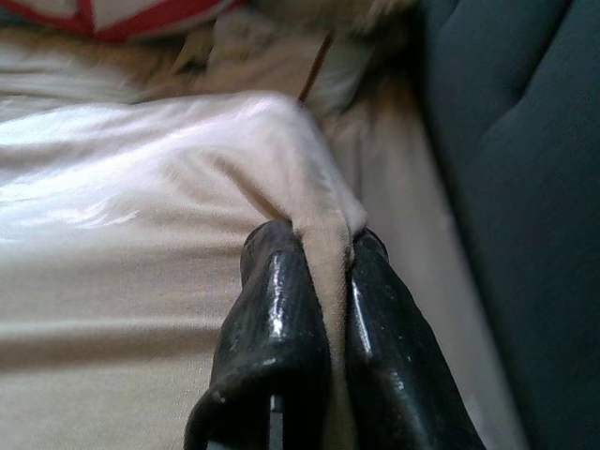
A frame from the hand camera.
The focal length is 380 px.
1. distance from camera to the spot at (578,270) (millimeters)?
247
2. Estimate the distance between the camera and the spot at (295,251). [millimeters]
70
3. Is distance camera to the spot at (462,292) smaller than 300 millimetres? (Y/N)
N.
